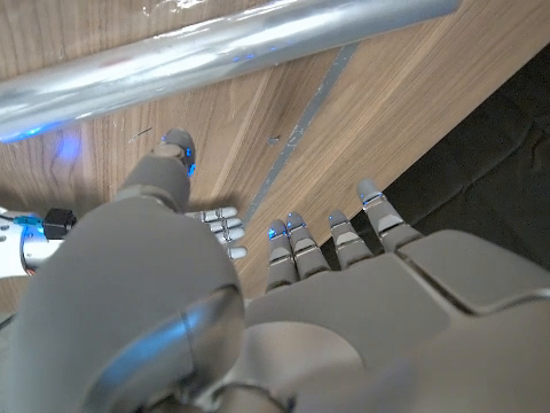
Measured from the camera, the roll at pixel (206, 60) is 23.8 cm away.
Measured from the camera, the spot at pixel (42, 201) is 37.5 cm away.
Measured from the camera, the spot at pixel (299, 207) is 51.9 cm away.
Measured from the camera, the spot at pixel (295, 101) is 33.2 cm away.
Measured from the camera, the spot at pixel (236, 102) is 31.8 cm away.
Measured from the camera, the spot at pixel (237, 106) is 32.2 cm away.
